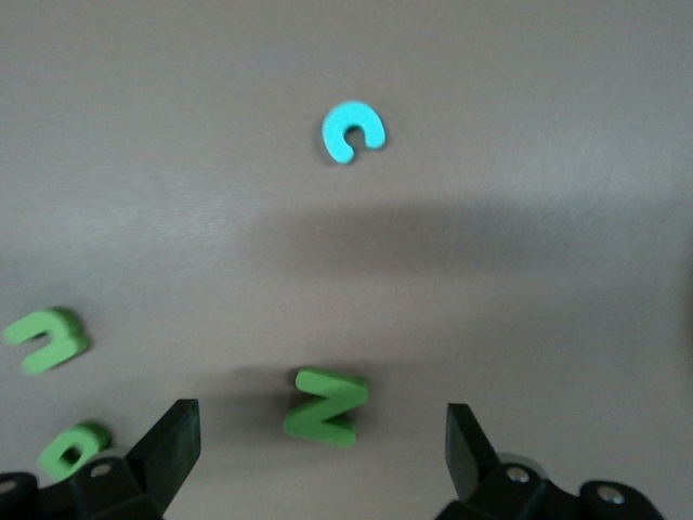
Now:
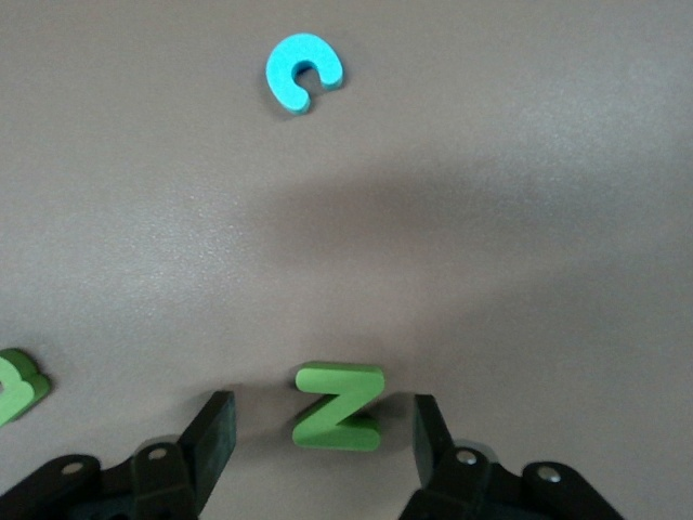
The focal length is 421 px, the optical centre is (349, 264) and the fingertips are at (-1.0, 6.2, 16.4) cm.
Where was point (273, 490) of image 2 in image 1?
[259, 466]
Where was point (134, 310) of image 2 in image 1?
[172, 296]
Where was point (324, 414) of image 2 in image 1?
[313, 411]
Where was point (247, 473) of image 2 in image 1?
[238, 450]
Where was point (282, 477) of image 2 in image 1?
[269, 456]
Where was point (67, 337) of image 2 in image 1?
[111, 307]
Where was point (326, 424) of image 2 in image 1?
[313, 419]
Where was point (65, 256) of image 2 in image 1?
[123, 241]
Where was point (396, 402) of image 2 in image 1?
[375, 408]
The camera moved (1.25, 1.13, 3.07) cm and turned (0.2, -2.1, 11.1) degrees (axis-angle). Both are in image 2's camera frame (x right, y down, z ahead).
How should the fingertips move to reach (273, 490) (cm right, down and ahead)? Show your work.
In image 1: (259, 466)
Lens distortion: small
Without the rotation = (259, 466) rotated by (-0.2, 2.1, -11.1) degrees = (315, 479)
Shift in x = 315 - 273 = 42 px
Pixels from centre = 315 - 349 = -34 px
Depth = (focal length * move right - pixels from centre * move ahead) / shift = (421 * 1.25 - (-34) * 3.07) / 42 = (526.25 - (-104.38)) / 42 = 630.63 / 42 = 15.0 cm
Right of the camera = (x - centre x) * depth / focal length = (273 - 349) * 15.0 / 421 = -2.7 cm
Down from the camera = (y - centre y) * depth / focal length = (490 - 264) * 15.0 / 421 = 8.1 cm
From the fingertips = (right, down, depth) - fingertips = (-2.7, 8.1, 15.0) - (-1.0, 6.2, 16.4) = (-1.7, 1.9, -1.4) cm
If I closed now, would that point be between the fingertips? maybe
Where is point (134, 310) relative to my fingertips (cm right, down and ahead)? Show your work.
In image 1: (172, 296)
Lens distortion: small
Without the rotation = (172, 296) rotated by (-0.2, 2.1, -11.1) degrees = (199, 329)
Shift in x = 199 - 134 = 65 px
Pixels from centre = 199 - 349 = -150 px
Depth = (focal length * move right - pixels from centre * move ahead) / shift = (421 * 1.25 - (-150) * 3.07) / 65 = (526.25 - (-460.5)) / 65 = 986.75 / 65 = 15.2 cm
Right of the camera = (x - centre x) * depth / focal length = (134 - 349) * 15.2 / 421 = -7.8 cm
Down from the camera = (y - centre y) * depth / focal length = (310 - 264) * 15.2 / 421 = 1.7 cm
From the fingertips = (right, down, depth) - fingertips = (-7.8, 1.7, 15.2) - (-1.0, 6.2, 16.4) = (-6.8, -4.5, -1.2) cm
If I closed now, would that point be between the fingertips? no
